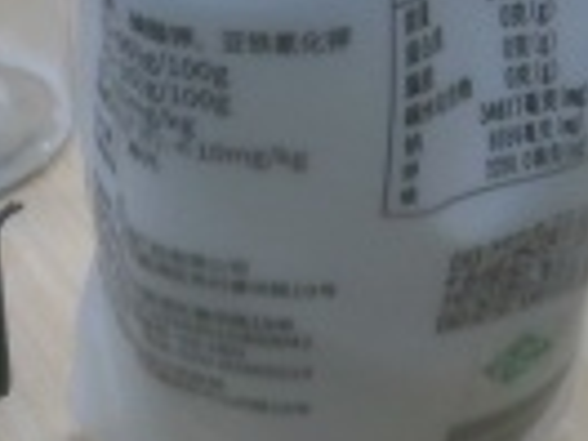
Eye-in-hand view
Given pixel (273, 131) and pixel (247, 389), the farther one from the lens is pixel (247, 389).
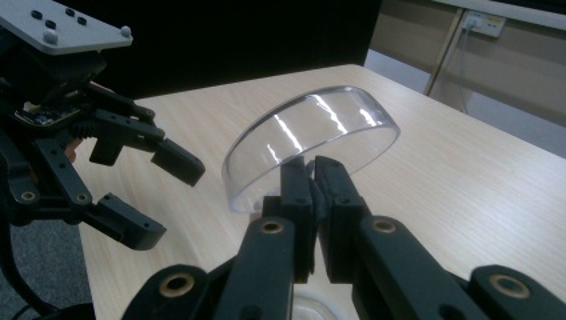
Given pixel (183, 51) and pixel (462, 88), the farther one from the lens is pixel (462, 88).
